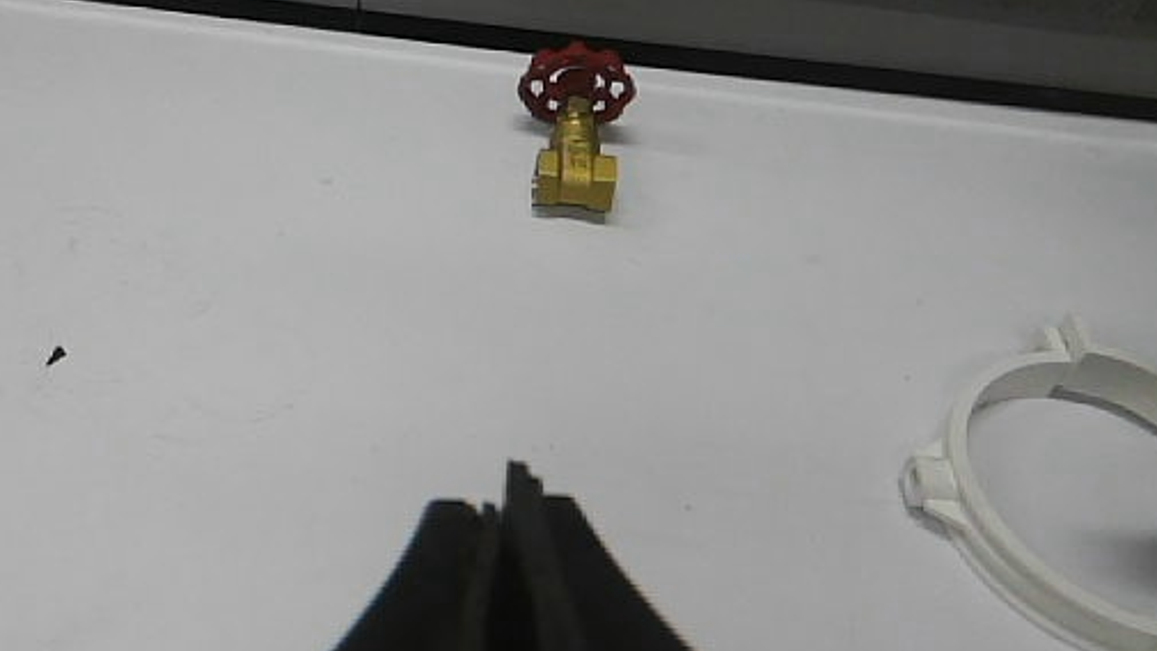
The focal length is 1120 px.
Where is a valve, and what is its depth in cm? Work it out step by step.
Position in the image: (578, 88)
Edge pixels: (564, 206), (582, 44)
Size in pixels = √((582 − 564)² + (206 − 44)²) = 163 px
Actual size ≈ 7.2 cm
Distance = focal length × actual size / size in pixels = 1120 × 7.2 / 163 = 49.5 cm
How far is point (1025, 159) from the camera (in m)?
0.547
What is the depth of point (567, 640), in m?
0.089
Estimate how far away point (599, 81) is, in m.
0.507
